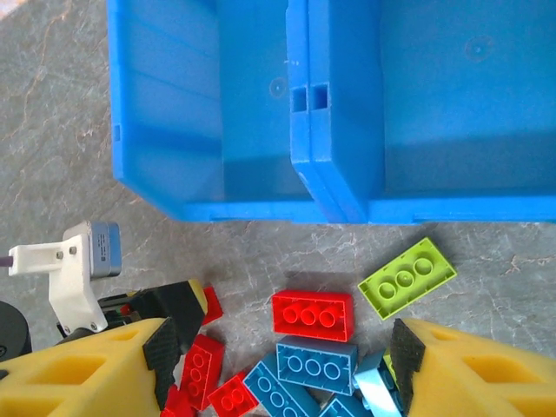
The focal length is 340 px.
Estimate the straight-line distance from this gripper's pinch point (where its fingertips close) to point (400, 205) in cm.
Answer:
13.4

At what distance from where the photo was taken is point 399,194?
0.235m

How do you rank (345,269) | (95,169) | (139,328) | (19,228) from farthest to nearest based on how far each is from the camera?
(19,228), (95,169), (345,269), (139,328)

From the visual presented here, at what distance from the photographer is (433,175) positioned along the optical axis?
24.1cm

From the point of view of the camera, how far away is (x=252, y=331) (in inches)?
12.73

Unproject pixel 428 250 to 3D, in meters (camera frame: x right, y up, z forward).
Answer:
(0.104, -0.032, 0.240)

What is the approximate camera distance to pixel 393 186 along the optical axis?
25.3 centimetres

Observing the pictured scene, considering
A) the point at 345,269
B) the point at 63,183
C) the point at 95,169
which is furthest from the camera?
the point at 63,183

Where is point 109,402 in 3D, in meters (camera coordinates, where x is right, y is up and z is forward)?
(-0.031, -0.035, 0.061)

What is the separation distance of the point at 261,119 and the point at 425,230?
6.55 inches

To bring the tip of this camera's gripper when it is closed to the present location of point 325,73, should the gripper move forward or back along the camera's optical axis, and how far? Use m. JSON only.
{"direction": "forward", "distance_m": 0.068}

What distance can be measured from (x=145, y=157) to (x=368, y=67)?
0.556ft

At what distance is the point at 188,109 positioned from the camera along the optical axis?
28.9 centimetres

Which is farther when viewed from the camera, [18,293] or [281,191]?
[18,293]

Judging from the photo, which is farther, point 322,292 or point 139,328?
point 322,292

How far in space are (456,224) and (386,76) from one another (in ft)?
0.393

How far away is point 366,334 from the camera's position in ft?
0.891

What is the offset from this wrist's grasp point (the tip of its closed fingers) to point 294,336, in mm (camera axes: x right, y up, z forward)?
(10, -77, 197)

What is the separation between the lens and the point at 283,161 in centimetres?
29.7

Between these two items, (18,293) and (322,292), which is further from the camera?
(18,293)

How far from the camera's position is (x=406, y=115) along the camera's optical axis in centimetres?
24.7

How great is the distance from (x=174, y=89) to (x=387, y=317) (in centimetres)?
24.4

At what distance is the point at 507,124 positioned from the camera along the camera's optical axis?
0.717 ft

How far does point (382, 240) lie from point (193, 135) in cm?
18.0

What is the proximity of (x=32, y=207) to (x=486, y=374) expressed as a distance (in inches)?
23.62

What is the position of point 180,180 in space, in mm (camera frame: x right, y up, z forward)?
(-84, 21, 281)

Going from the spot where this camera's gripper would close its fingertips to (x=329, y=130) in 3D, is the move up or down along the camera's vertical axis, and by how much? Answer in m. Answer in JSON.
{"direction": "up", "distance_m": 0.071}
